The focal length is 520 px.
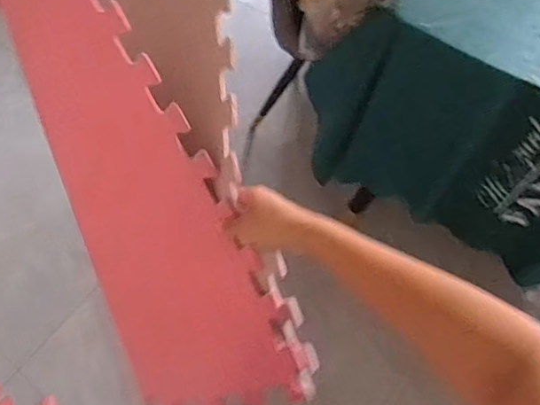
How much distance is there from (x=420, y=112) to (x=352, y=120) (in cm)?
19.7

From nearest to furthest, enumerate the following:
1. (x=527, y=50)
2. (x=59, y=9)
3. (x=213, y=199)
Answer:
(x=59, y=9), (x=213, y=199), (x=527, y=50)

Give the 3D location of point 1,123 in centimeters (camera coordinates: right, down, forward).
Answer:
(-104.3, -30.3, 184.6)

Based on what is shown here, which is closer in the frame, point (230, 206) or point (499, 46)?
point (230, 206)

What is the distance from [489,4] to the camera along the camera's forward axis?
1.13 metres

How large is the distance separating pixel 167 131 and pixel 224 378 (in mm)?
313

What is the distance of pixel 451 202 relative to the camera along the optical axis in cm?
136.6

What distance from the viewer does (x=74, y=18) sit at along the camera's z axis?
498mm

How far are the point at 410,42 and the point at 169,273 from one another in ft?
2.54

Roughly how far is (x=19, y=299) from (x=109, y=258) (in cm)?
101.8

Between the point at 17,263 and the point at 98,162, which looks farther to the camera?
the point at 17,263

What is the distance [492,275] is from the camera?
4.834 ft

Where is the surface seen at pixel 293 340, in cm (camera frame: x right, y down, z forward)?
(2.2, 15.5, 62.1)

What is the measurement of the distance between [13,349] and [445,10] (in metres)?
1.36

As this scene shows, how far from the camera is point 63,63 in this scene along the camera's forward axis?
1.776 ft

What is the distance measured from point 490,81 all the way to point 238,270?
0.70m

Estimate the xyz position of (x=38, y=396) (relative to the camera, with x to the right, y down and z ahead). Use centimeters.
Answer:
(-61.9, 52.2, 133.9)

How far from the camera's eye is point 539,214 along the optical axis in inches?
49.25

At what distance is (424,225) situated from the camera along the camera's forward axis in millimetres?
1519

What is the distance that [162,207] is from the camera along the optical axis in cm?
59.9

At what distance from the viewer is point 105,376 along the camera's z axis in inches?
52.84

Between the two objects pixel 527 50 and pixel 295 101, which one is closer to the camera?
pixel 527 50

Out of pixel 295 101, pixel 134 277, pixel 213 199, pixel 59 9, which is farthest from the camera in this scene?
pixel 295 101
